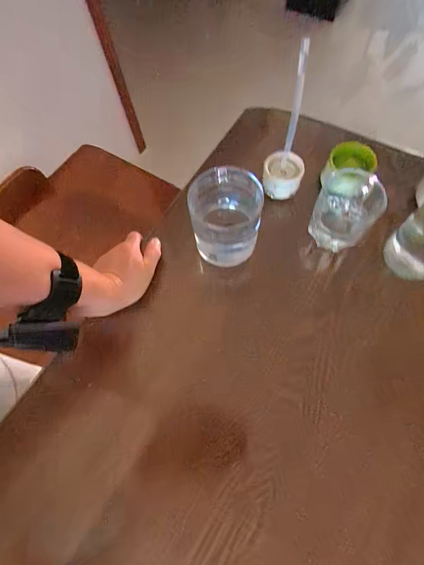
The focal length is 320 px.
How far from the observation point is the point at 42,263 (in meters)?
0.31

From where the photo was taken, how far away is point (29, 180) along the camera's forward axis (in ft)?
2.79

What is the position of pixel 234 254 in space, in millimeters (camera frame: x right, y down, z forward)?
(30, -38, 445)

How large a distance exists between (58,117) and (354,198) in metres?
0.68

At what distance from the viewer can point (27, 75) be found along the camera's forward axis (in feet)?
1.91

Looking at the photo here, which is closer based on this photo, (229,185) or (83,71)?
(229,185)

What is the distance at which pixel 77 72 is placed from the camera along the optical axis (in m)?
0.60

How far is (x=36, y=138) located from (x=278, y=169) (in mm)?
624

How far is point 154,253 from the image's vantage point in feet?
1.46

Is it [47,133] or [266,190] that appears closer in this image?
[266,190]

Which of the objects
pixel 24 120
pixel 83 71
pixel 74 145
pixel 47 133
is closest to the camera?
pixel 83 71

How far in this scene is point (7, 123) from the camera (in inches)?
28.16

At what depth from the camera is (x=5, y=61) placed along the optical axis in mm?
549

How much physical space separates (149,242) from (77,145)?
0.60 m

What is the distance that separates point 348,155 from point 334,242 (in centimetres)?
15.6

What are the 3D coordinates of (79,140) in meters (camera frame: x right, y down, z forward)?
(-0.361, -0.386, 0.879)

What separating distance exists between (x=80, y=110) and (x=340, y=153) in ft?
1.94

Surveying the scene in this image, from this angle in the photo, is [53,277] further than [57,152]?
No

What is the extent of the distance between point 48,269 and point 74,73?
49.2 cm

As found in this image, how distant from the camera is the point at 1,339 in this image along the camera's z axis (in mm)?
307

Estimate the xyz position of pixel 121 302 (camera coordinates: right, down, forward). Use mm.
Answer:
(-116, 25, 412)

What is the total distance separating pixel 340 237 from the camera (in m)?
0.44

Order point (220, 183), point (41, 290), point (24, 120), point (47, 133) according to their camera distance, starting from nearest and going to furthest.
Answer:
point (41, 290), point (220, 183), point (24, 120), point (47, 133)
